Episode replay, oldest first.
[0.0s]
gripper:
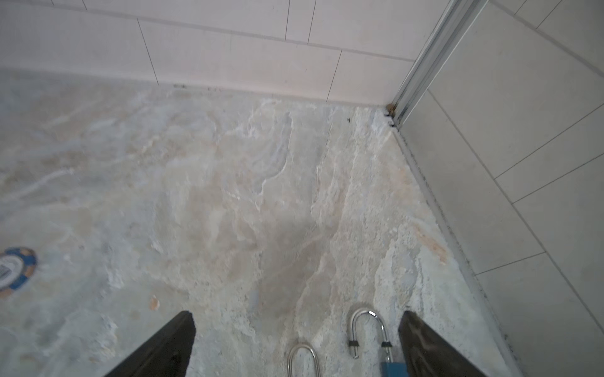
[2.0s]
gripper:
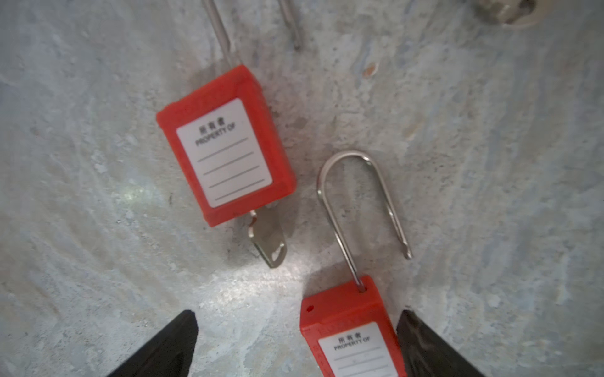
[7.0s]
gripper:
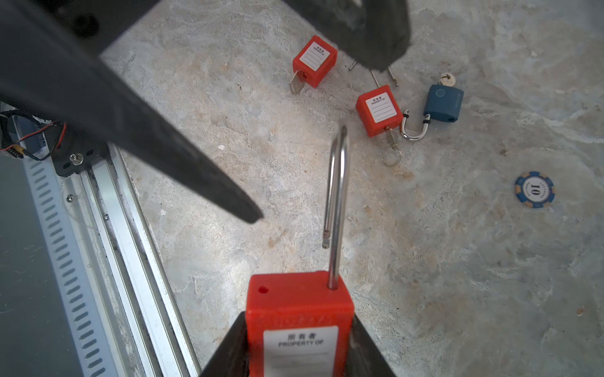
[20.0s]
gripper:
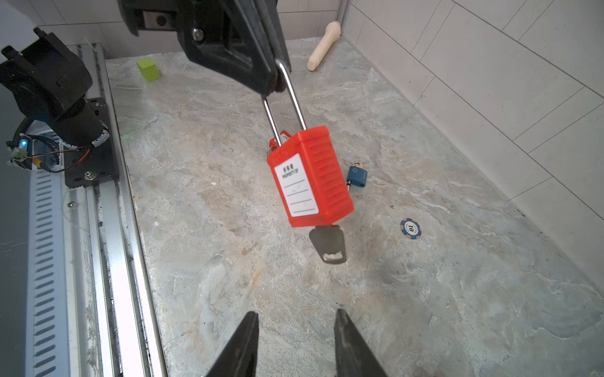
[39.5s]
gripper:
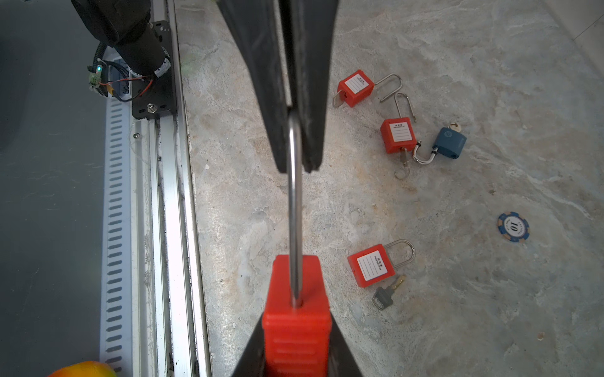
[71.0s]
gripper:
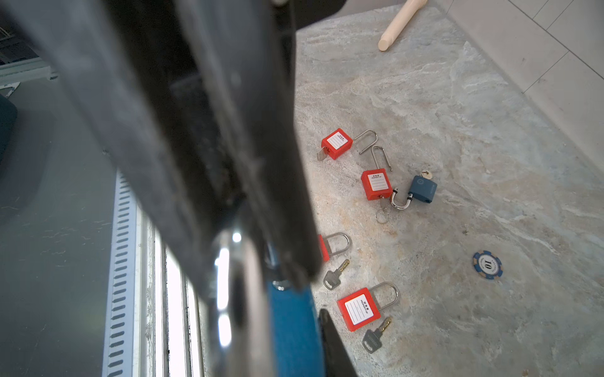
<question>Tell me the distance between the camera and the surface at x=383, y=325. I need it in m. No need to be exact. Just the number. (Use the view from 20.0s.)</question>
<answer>0.32</answer>
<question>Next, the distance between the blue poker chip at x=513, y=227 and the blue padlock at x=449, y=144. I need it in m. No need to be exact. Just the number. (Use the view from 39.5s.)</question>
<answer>0.14</answer>
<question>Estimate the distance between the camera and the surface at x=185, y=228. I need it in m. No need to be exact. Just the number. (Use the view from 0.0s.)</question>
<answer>0.23</answer>
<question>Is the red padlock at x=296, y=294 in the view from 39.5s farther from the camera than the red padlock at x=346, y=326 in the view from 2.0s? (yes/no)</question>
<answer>no</answer>
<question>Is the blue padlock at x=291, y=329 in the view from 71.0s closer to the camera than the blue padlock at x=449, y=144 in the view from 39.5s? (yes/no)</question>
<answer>yes</answer>
